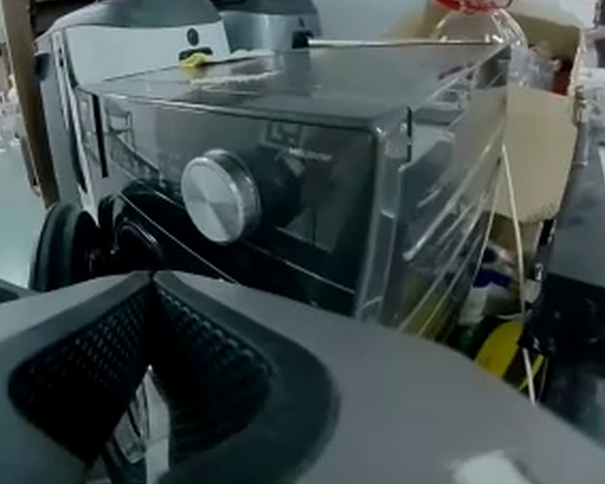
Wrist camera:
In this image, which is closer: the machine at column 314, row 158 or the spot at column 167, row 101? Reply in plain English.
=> Going with the machine at column 314, row 158.
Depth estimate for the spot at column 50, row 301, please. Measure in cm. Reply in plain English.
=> Close to 7.8 centimetres.
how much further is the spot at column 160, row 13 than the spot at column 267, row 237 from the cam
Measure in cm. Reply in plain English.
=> It's 41.2 centimetres farther away.
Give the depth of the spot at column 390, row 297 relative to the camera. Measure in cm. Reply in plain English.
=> Looks like 23.8 centimetres.
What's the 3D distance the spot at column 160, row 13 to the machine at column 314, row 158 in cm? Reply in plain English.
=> Around 77.1 centimetres.
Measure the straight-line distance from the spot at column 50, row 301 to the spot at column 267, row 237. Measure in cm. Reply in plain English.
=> I'd say 14.5 centimetres.
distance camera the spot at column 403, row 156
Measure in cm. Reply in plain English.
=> About 17.4 centimetres from the camera.
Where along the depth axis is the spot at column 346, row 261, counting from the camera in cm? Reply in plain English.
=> It's roughly 18.8 centimetres from the lens.
